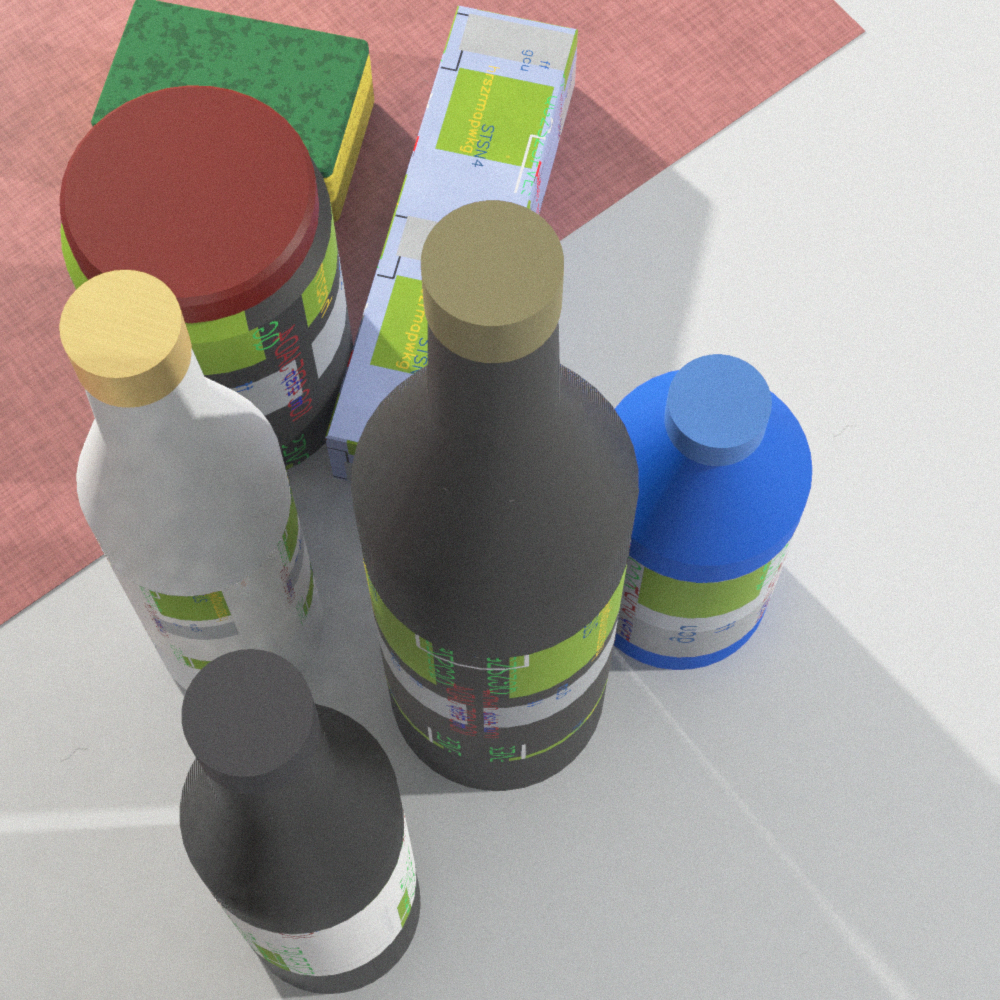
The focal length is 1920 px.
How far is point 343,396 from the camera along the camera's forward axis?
679 millimetres

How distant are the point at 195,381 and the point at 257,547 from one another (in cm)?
7.7

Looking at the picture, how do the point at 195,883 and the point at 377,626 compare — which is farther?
the point at 195,883

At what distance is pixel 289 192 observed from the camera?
597mm

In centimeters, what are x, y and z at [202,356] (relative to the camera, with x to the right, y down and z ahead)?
(-9.4, -4.5, 60.7)

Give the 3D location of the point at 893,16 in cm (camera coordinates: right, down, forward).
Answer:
(16.1, -19.8, 78.6)

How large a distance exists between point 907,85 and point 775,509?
0.271m

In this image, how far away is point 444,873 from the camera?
2.139 ft

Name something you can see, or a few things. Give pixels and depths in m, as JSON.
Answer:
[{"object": "jar", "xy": [221, 244], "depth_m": 0.590}]

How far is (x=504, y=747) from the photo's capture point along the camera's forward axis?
0.610 metres

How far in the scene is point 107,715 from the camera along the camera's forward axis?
0.674 m

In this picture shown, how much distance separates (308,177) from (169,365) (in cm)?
14.4

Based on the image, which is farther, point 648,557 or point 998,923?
point 998,923

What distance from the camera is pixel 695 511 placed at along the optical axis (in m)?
0.572

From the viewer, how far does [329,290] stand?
630 mm

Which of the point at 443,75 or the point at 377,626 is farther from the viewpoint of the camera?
the point at 443,75

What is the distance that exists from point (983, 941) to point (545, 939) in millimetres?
147

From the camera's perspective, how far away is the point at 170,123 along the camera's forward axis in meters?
0.607
